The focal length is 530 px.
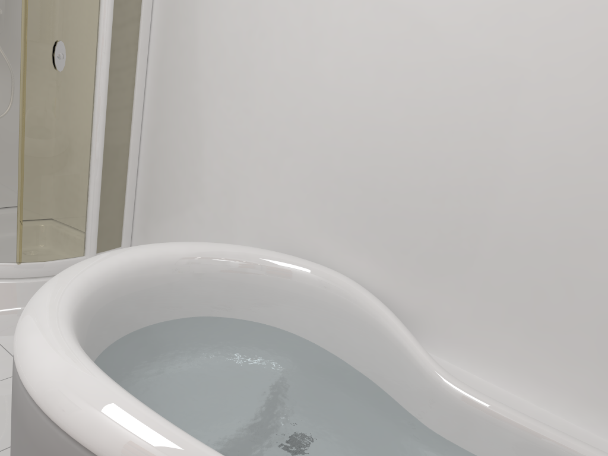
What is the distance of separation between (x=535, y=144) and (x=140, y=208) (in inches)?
67.3

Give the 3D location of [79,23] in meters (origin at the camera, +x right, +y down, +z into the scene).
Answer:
(-0.83, -0.75, 1.93)

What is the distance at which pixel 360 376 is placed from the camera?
5.04 ft

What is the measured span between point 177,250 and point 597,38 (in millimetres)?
1258

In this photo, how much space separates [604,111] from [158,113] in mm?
1673

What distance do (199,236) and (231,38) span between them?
793 mm

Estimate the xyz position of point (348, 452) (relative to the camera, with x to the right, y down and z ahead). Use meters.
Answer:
(0.10, 0.52, 1.21)

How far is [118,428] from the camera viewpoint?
893mm

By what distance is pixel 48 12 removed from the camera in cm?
185

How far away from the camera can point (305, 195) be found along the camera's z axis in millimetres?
1831

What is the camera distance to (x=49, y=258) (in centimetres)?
215

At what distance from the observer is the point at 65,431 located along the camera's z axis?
92 centimetres

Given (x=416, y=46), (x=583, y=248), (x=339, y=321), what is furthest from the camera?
(x=339, y=321)

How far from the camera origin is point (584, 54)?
1.27 m

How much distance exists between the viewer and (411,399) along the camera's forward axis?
4.59 feet

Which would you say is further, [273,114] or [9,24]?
[9,24]

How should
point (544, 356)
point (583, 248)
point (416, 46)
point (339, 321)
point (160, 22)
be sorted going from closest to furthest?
point (583, 248), point (544, 356), point (416, 46), point (339, 321), point (160, 22)

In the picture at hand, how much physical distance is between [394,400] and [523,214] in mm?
613

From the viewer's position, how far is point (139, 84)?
2227mm

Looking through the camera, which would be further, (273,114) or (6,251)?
(6,251)

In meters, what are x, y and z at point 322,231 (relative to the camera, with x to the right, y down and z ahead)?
(0.06, 0.01, 1.81)

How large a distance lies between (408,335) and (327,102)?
79cm
